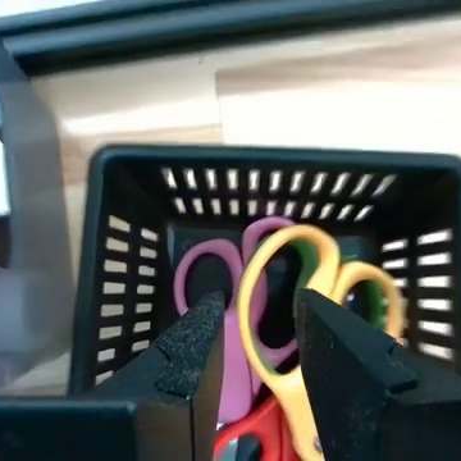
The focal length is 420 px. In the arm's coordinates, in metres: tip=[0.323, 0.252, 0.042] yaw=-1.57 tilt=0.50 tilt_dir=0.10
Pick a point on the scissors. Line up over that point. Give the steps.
Scissors: at (331, 277)
Where the gripper would land: (258, 305)
Offset right in the image ~ 0.023 m
Offset up in the image ~ 0.009 m
Image right, in the arm's axes = (cos(yaw), sin(yaw)) = (cos(-1.57), sin(-1.57)) = (0.001, -1.000)
Image up, in the arm's axes = (-sin(yaw), cos(yaw)) = (1.000, 0.001)
Move = offset right * image right + offset up * image up = 0.023 * (0.001, -1.000) + 0.009 * (1.000, 0.001) = (0.009, -0.023) m
Goal = tip + move = (0.323, 0.252) + (0.009, -0.023) = (0.332, 0.229) m
Distance to move = sqrt(0.009**2 + (-0.023)**2) = 0.025 m
Lined up to begin with (within 0.02 m)? 0.025 >= 0.02, so no
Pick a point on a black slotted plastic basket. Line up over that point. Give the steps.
Black slotted plastic basket: at (177, 196)
Where the gripper would land: (258, 305)
Offset right in the image ~ -0.028 m
Offset up in the image ~ 0.038 m
Image right, in the arm's axes = (cos(yaw), sin(yaw)) = (cos(-1.57), sin(-1.57)) = (0.001, -1.000)
Image up, in the arm's axes = (-sin(yaw), cos(yaw)) = (1.000, 0.001)
Move = offset right * image right + offset up * image up = -0.028 * (0.001, -1.000) + 0.038 * (1.000, 0.001) = (0.038, 0.028) m
Goal = tip + move = (0.323, 0.252) + (0.038, 0.028) = (0.361, 0.280) m
Distance to move = sqrt(0.038**2 + 0.028**2) = 0.047 m
Lined up to begin with (within 0.02 m)? 0.047 >= 0.02, so no
